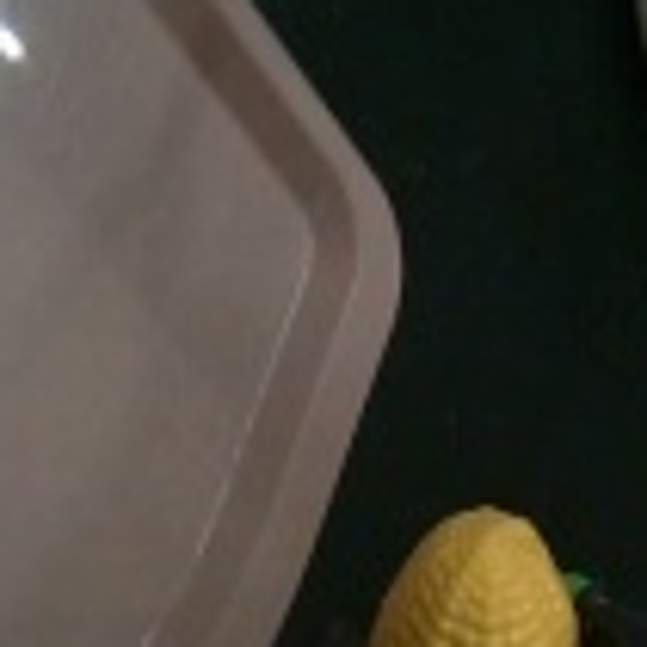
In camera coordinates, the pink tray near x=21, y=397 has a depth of 22.2cm.
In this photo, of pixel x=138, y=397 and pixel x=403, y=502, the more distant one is pixel x=403, y=502.
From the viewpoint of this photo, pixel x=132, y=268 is 23.7cm away.
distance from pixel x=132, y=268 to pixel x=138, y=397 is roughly 2.3cm
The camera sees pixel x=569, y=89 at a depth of 31.5cm.
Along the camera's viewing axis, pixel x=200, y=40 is 24.4cm out.
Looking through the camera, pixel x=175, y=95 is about 24.5cm away.
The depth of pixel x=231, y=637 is 23.3cm.
